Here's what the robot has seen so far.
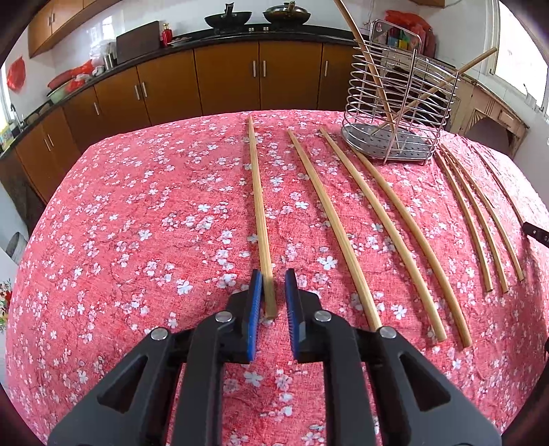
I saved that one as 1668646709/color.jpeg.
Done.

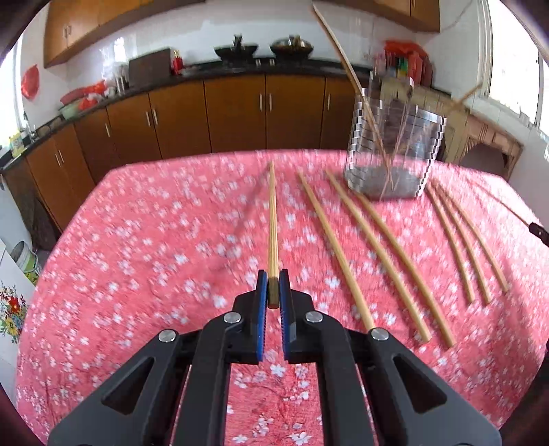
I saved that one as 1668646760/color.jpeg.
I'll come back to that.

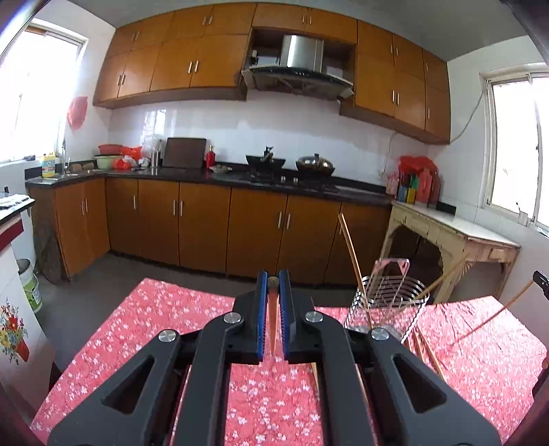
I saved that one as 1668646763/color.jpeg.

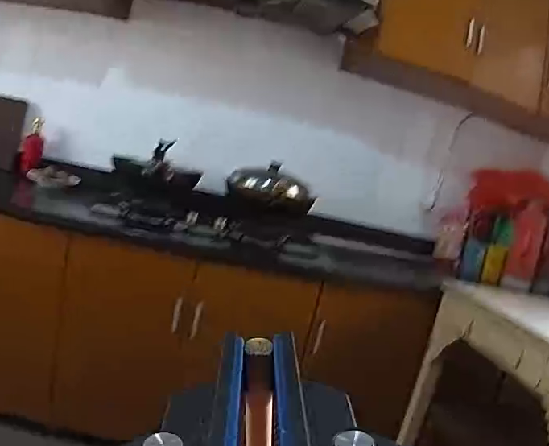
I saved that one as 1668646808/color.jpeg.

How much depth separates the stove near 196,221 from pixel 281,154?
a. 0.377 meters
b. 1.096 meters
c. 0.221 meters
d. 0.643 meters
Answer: a
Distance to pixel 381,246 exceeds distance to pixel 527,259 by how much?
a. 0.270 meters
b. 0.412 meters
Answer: a
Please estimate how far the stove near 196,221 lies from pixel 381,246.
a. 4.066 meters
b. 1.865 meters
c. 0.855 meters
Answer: c
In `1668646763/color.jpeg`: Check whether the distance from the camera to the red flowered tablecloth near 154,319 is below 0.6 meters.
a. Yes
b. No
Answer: a
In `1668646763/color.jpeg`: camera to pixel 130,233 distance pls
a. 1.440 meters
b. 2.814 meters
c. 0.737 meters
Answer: a
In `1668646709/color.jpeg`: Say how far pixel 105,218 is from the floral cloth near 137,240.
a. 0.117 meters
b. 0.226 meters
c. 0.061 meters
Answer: c
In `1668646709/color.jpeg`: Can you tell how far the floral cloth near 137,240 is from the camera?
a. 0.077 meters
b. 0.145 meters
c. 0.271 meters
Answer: b
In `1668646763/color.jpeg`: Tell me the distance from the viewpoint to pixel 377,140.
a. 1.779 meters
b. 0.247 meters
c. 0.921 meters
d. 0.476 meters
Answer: a
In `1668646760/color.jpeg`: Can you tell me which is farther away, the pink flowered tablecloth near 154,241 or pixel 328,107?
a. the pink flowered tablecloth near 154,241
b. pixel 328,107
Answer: b
